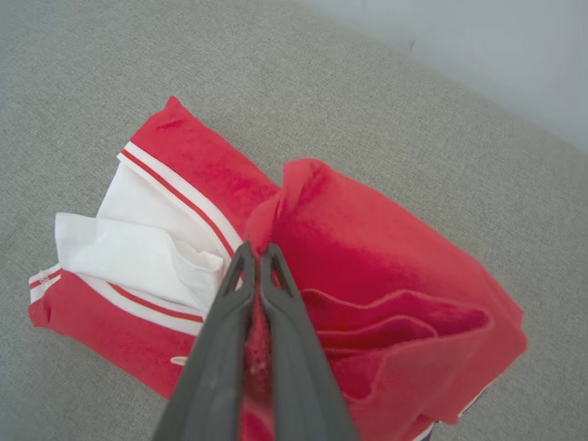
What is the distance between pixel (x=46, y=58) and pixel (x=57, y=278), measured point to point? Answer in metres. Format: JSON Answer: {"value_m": 0.205}
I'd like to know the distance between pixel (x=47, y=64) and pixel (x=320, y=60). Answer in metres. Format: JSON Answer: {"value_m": 0.245}
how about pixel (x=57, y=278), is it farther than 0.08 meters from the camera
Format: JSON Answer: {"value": true}
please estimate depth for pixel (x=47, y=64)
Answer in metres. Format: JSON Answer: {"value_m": 0.242}
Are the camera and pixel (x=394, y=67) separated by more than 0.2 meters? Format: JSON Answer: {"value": true}
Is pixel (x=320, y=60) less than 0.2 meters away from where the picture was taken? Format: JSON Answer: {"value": false}
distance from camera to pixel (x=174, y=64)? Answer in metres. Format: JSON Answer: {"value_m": 0.252}
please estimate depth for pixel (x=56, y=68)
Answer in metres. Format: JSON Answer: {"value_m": 0.241}
